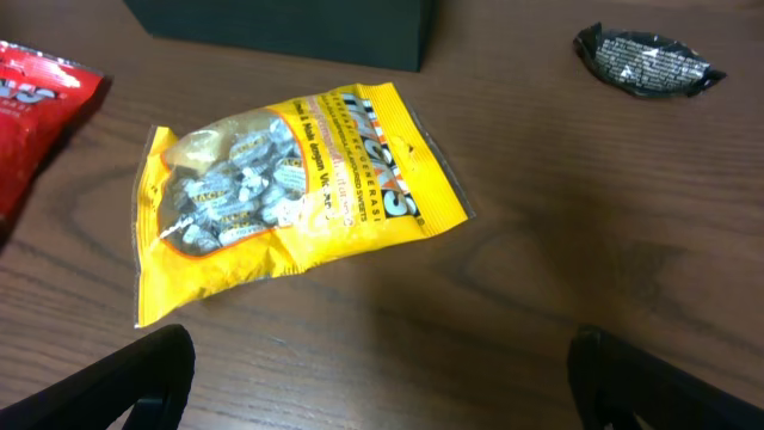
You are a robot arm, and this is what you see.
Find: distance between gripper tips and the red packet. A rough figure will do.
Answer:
28 cm
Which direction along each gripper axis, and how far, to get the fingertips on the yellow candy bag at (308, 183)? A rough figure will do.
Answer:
3 cm to the left, 1 cm up, 11 cm forward
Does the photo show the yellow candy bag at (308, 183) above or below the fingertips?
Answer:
above
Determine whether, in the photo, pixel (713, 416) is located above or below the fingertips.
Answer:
below
